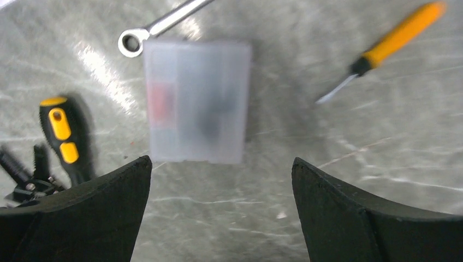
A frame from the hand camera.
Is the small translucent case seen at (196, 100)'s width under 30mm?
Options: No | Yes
No
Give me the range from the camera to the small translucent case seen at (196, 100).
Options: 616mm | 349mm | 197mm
197mm
